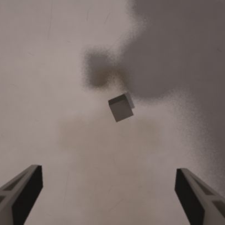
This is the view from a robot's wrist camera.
Can you see if the block is left of the fingertips? True or false? False.
Moving forward 10 inches along where it's aimed, does the hand stay short of the block? True or false? False.
